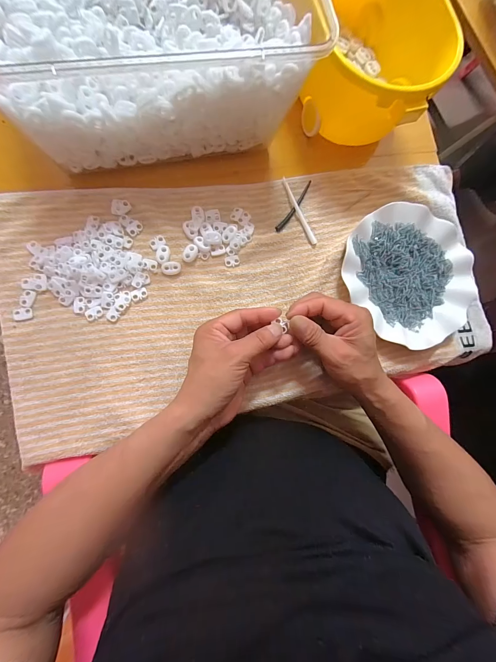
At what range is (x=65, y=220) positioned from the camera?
1.043 feet

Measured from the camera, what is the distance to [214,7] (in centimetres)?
27.8

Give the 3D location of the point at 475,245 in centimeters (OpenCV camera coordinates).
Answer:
(99.5, -37.4, 121.3)

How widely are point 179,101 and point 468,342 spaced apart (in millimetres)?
453

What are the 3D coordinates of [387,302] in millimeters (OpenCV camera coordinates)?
(181, -36, 361)

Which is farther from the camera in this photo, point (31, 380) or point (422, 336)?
point (422, 336)

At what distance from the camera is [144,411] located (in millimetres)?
309

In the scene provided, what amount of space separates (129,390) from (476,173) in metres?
1.43

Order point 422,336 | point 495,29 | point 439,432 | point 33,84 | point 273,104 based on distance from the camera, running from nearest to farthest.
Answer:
point 33,84 < point 273,104 < point 439,432 < point 422,336 < point 495,29

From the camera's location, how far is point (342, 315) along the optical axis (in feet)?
0.91

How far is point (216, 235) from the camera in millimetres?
336

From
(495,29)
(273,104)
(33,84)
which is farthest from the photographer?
(495,29)

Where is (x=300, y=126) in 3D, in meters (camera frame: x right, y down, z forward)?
(0.071, -0.277, 0.377)

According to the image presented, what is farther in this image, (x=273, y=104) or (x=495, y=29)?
(x=495, y=29)

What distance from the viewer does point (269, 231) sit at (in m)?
0.35

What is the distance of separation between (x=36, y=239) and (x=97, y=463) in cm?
25.0

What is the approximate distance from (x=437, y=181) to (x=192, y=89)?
0.36 metres

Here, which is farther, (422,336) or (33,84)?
(422,336)

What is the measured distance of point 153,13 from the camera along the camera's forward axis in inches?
11.08

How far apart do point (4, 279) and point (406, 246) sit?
0.48m

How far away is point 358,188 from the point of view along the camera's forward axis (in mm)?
378

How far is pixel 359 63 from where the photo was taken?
0.39 metres

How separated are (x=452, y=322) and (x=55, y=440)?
0.49m
